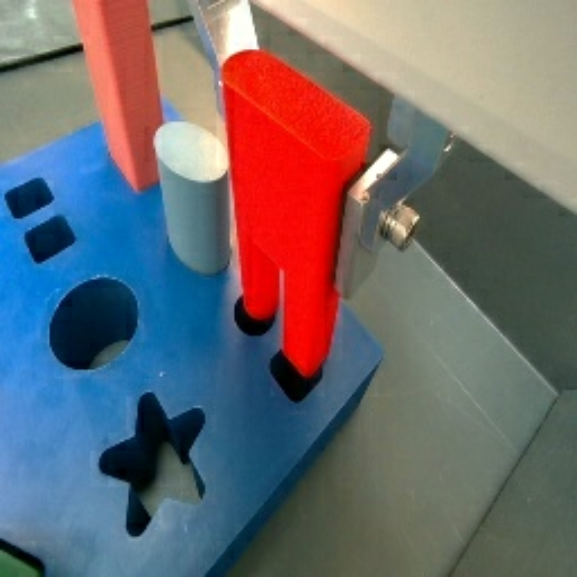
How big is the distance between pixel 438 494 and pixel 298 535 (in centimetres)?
8.5

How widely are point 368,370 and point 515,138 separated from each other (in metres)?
0.132

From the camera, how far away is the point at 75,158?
0.235 meters

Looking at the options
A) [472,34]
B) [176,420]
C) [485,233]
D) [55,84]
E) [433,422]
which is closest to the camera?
[472,34]

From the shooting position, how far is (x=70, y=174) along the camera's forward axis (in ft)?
0.749

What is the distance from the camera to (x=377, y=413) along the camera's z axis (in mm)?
226

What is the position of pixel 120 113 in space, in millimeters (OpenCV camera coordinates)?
(-90, -73, 195)

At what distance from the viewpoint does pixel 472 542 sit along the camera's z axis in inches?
7.47

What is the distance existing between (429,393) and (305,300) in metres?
0.141

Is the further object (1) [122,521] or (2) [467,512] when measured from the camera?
(2) [467,512]

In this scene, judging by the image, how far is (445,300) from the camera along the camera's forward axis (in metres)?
0.275

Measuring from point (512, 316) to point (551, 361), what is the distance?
32 millimetres

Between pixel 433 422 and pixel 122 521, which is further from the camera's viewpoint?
pixel 433 422

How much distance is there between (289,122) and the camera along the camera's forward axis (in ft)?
0.342

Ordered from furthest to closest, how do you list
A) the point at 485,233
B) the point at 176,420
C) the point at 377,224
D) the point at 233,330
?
the point at 485,233 → the point at 233,330 → the point at 176,420 → the point at 377,224

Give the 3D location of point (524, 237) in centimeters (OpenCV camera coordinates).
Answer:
(16.7, -2.6, 24.0)

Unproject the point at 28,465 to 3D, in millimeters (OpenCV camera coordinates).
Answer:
(-106, 56, 146)

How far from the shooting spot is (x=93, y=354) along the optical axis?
220mm

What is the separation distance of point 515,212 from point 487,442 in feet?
0.389

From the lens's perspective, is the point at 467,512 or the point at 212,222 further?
the point at 467,512

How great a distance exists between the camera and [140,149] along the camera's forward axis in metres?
0.213

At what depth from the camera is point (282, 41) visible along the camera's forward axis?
0.364m

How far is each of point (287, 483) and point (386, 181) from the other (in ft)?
0.391
